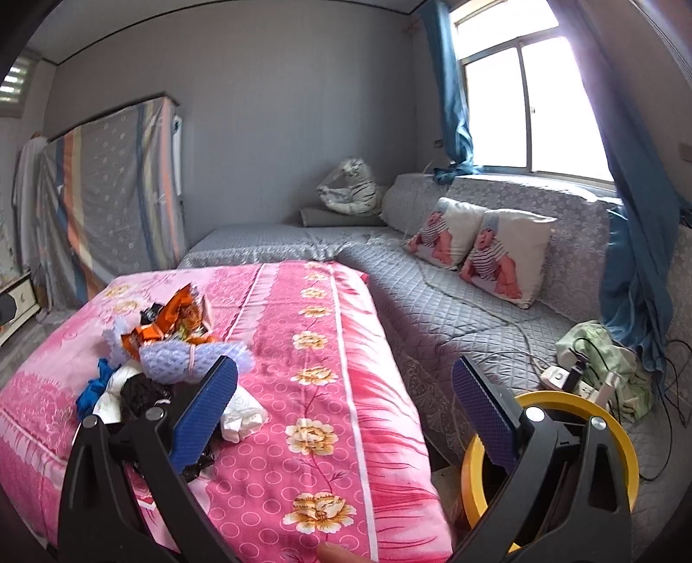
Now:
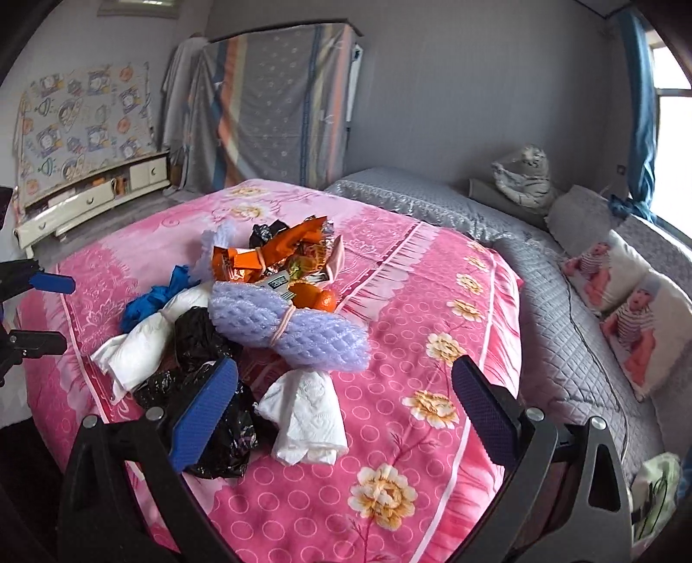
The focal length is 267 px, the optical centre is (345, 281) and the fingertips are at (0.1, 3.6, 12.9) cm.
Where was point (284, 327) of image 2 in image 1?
[193, 358]
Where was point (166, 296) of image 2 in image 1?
[103, 382]
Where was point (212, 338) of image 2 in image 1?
[151, 387]
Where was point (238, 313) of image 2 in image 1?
[162, 359]
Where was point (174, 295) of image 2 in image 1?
[108, 379]
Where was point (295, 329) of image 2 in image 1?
[200, 357]
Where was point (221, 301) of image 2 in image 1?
[149, 355]
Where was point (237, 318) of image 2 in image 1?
[163, 362]
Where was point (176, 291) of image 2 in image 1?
[107, 377]
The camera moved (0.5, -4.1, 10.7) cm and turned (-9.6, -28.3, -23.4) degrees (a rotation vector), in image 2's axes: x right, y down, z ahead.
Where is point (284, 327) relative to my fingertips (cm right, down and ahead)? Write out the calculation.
Same point in image 1: (193, 358)
Lens distortion: large, but it has little effect on this depth
With the camera's turn undone = (193, 358) rotated by (9.6, 28.3, 23.4) degrees = (331, 273)
Disparity in y = 273 - 327 = -54 px
Pixels from centre = 273 - 281 = -8 px
Depth = (focal length * move down - pixels from centre * move ahead) / disparity = (267 * (-4.1) - (-8) * 10.7) / (-54) = (-1094.7 - (-85.6)) / (-54) = -1009.1 / (-54) = 18.7 cm
Right of the camera: about -4.4 cm
Down from the camera: about 3.3 cm
From the fingertips = (right, down, depth) - fingertips = (-4.4, 3.3, 18.7) - (0.1, 3.6, 12.9) = (-4.5, -0.3, 5.8) cm
Between the fingers? no
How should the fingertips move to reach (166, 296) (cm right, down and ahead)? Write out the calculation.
Same point in image 1: (103, 382)
Lens distortion: too large to triangulate
Depth by eye: about 24.6 cm
Right of the camera: about -19.8 cm
Down from the camera: about 1.7 cm
From the fingertips = (right, down, depth) - fingertips = (-19.8, 1.7, 24.6) - (0.1, 3.6, 12.9) = (-19.9, -1.9, 11.7) cm
Between the fingers? no
